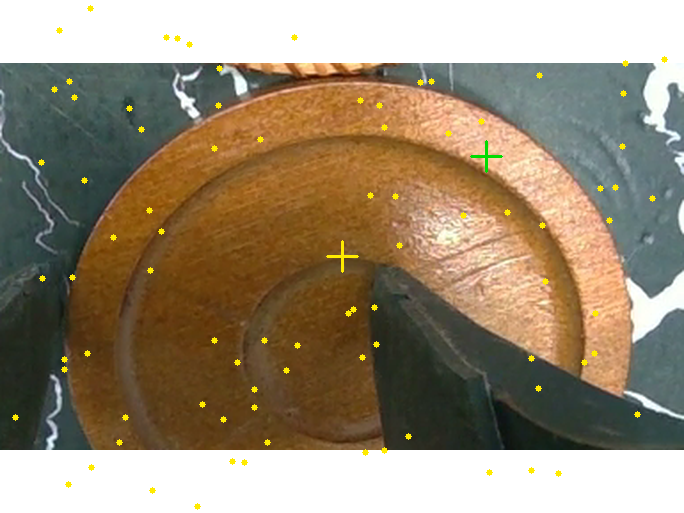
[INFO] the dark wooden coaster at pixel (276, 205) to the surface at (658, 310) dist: 8.2 centimetres
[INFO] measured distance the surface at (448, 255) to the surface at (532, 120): 3.0 centimetres
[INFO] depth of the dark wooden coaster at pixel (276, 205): 14.4 centimetres
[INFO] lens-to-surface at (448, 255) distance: 15.0 centimetres
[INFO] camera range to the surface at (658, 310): 16.7 centimetres
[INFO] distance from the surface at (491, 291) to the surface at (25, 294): 8.5 centimetres
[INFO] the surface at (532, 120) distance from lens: 15.0 centimetres
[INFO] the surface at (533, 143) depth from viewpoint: 13.9 centimetres
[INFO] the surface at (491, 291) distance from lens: 15.2 centimetres
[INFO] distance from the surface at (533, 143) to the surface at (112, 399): 9.5 centimetres
